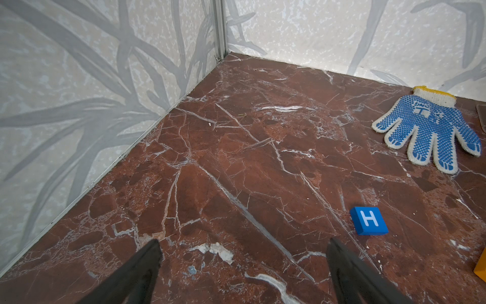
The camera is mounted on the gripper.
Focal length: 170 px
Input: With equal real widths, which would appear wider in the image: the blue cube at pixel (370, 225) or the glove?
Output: the blue cube
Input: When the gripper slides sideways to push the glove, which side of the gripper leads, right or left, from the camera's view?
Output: right
